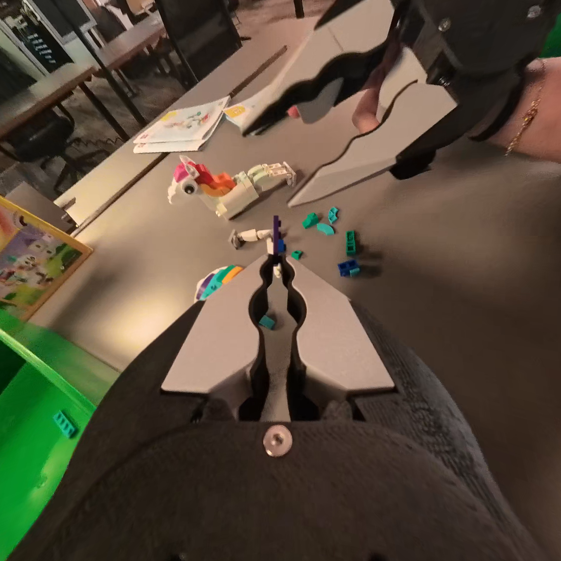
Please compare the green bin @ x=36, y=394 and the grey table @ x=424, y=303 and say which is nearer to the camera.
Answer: The grey table
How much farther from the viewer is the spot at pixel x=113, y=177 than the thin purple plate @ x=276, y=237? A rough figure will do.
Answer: Approximately 12 inches
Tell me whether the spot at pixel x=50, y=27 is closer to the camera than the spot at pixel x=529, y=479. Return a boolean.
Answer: False
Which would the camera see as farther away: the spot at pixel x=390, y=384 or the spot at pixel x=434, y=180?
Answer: The spot at pixel x=434, y=180
